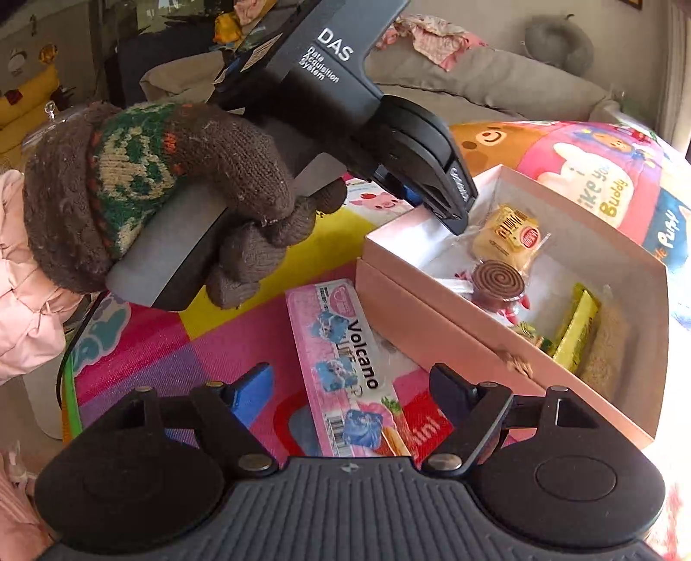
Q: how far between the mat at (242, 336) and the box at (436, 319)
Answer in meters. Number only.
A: 0.128
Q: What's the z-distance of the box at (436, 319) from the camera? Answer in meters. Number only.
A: 0.175
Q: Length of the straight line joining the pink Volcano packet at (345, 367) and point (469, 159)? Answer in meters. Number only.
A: 0.365
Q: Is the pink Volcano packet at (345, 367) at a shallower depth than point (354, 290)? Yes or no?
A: yes
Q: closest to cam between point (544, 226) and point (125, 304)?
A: point (125, 304)
